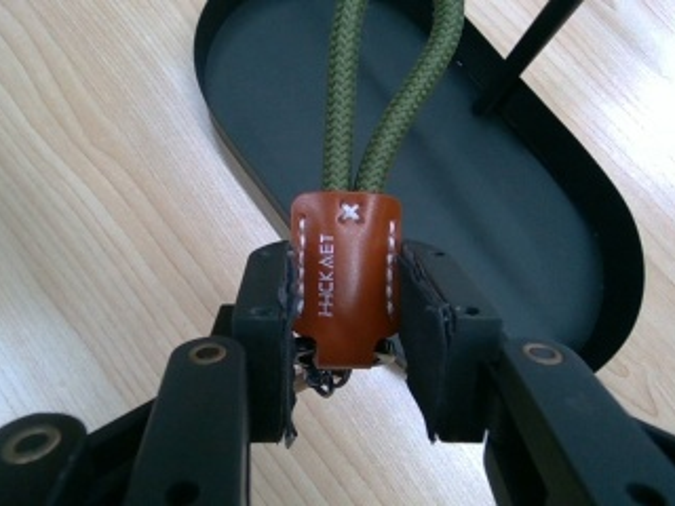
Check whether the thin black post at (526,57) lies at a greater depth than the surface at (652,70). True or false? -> false
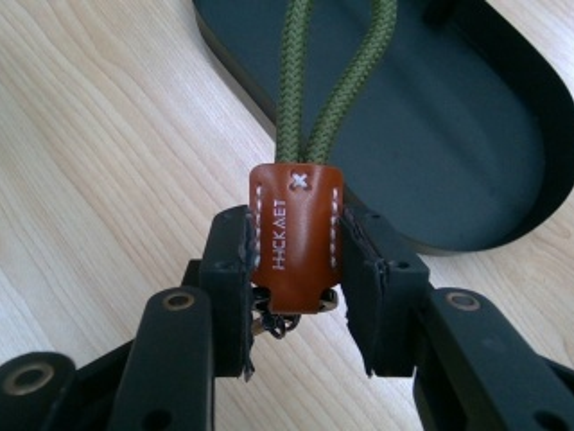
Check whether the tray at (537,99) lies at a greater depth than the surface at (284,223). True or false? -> true
